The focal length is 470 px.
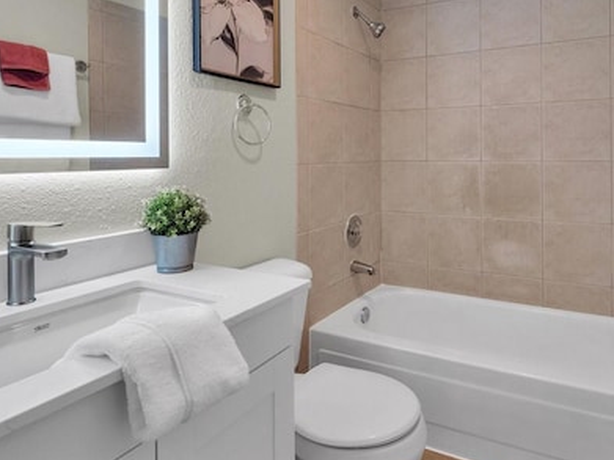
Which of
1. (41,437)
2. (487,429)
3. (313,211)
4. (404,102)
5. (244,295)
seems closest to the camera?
(41,437)

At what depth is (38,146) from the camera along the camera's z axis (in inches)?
47.0

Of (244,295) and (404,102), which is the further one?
(404,102)

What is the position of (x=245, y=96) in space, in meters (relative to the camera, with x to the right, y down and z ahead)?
(-0.22, -0.50, 1.73)

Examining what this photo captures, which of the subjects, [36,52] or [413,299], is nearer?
[36,52]

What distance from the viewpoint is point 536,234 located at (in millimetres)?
2311

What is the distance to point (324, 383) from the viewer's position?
68.1 inches

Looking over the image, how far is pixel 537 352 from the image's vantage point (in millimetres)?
2290

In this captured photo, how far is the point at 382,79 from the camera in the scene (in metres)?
2.65

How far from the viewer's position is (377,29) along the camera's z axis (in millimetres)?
2401

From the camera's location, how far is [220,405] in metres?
1.03

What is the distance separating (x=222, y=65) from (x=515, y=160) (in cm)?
156

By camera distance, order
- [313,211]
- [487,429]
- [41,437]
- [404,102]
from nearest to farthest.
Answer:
[41,437] → [487,429] → [313,211] → [404,102]

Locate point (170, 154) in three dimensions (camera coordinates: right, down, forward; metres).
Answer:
(-0.41, -0.24, 1.49)

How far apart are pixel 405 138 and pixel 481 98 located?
48cm

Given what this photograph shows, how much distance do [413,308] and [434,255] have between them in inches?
12.6

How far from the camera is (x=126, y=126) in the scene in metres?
1.37

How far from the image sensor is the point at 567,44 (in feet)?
6.84

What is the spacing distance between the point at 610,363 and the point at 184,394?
6.84 feet

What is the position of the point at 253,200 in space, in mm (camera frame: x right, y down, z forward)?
(-194, -123, 1821)

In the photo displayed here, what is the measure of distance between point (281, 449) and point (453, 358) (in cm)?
89

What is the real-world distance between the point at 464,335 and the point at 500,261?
0.44 meters

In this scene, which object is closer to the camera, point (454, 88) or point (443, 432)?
point (443, 432)
